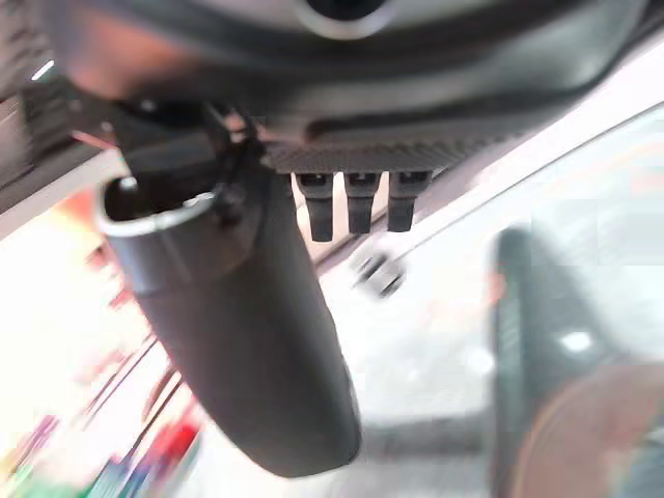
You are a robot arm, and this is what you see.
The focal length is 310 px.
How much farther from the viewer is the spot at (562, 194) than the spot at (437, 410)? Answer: By about 4.9 centimetres.
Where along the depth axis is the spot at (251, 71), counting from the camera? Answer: Roughly 4.3 centimetres.
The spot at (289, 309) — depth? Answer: That's 6.6 centimetres.
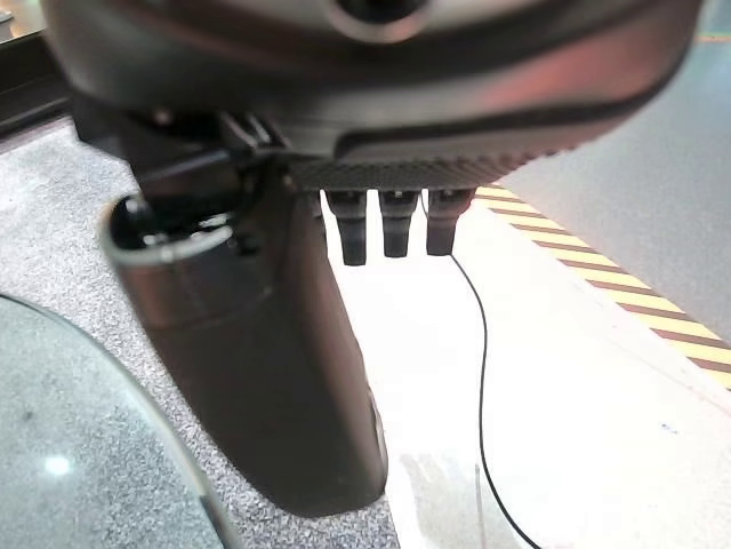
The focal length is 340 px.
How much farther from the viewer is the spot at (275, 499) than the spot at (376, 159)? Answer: By about 2.9 centimetres.
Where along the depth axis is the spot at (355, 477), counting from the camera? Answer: Roughly 9.2 centimetres.
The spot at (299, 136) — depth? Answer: That's 5.2 centimetres.
